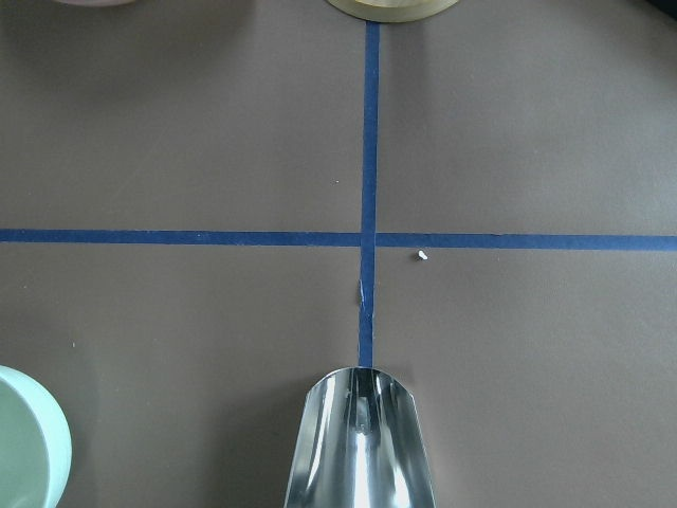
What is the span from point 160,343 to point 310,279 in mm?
119

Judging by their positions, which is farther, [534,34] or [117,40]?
[117,40]

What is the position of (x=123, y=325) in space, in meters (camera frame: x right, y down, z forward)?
(-0.158, 0.053, 0.357)

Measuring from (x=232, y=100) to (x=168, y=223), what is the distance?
0.102 m

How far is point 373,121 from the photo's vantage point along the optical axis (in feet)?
1.147

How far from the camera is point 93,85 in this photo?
1.210ft

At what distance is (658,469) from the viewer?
0.321 m

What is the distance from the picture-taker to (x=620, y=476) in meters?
0.322

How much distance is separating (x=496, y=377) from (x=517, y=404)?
0.075 feet

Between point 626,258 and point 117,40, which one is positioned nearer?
point 626,258

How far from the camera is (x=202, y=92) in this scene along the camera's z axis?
0.361m

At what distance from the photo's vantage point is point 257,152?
0.355m

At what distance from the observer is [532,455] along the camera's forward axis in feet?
1.076

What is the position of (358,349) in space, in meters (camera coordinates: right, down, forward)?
(0.013, 0.068, 0.342)

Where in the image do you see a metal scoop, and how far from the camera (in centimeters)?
(360,446), 31.5 centimeters

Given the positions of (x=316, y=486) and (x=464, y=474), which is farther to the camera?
(x=464, y=474)

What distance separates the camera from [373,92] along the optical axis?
0.351 meters

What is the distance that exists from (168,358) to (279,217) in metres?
0.129
